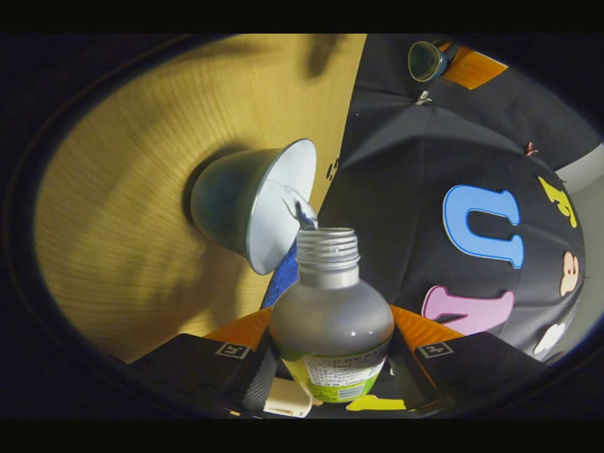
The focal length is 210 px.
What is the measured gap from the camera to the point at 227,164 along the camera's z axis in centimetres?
9.2

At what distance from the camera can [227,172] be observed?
88mm

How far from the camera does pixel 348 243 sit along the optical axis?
0.302 ft

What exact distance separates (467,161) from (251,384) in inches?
26.71

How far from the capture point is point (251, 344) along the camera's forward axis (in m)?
0.083

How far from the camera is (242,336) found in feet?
0.297

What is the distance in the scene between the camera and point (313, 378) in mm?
83

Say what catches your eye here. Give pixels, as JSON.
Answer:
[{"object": "tilted water bottle", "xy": [331, 314]}, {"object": "teacup", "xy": [253, 201]}]

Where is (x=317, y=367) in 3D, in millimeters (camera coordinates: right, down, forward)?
(5, 77, 79)

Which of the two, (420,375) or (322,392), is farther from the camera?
(322,392)

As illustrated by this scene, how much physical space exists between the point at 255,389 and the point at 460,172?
641 millimetres

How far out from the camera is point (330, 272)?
9.0 cm

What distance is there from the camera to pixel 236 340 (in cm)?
8.7

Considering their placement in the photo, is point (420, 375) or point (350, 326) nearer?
point (420, 375)

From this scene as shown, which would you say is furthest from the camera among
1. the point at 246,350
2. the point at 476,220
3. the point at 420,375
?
the point at 476,220

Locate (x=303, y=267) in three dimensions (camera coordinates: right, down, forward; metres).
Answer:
(0.001, 0.021, 0.095)

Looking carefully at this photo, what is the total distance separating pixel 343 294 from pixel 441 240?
0.468 meters

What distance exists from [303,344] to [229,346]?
0.114 ft
